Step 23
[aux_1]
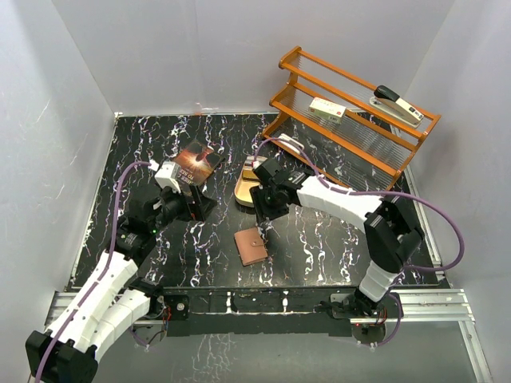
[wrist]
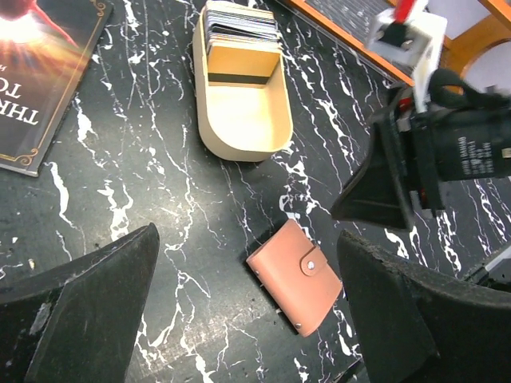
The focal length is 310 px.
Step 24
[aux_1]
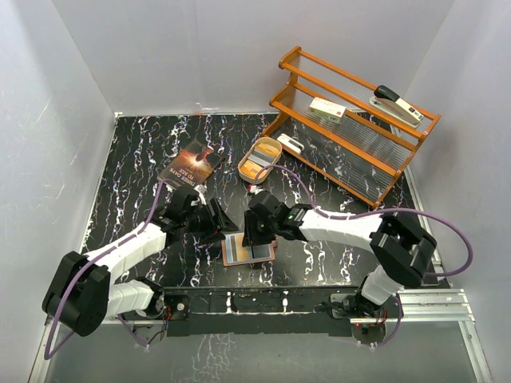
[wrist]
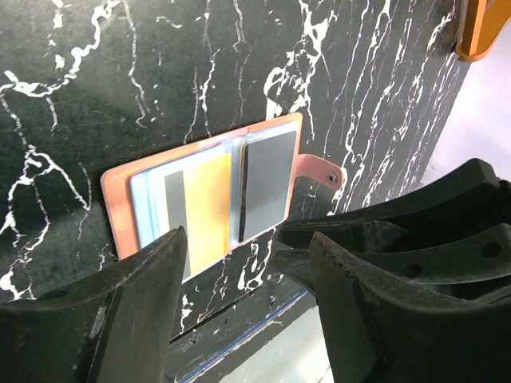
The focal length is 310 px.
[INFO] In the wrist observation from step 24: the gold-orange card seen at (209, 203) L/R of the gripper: left
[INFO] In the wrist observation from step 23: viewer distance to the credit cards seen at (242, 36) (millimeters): 342
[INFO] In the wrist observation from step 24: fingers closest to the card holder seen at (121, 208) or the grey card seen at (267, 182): card holder
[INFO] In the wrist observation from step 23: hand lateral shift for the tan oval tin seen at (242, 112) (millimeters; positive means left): +9
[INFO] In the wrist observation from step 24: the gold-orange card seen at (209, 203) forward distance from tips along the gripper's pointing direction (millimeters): 45
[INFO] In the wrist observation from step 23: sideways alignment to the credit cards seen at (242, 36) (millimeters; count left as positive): +8
